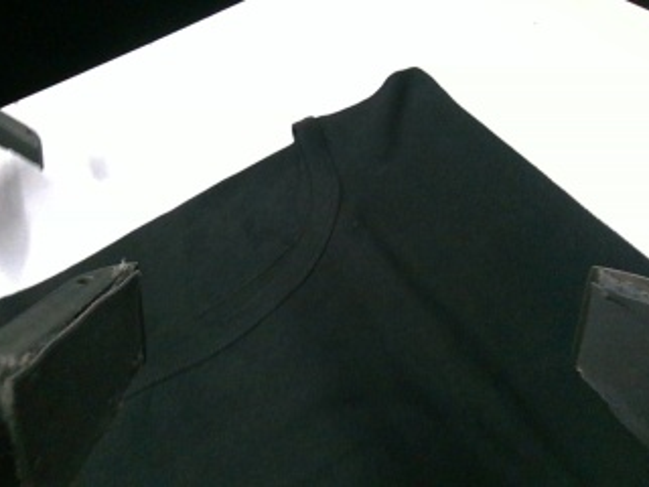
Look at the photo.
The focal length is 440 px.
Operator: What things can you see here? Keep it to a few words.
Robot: A dark shirt and gripper fingers
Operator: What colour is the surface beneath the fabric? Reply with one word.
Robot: White
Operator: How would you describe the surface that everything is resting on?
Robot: It's a bright, plain, flat surface with a dark area beyond its edge.
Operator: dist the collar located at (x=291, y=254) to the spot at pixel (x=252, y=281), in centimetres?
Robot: 2.6 centimeters.
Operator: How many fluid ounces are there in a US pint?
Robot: There are 16 US fluid ounces in a US pint.
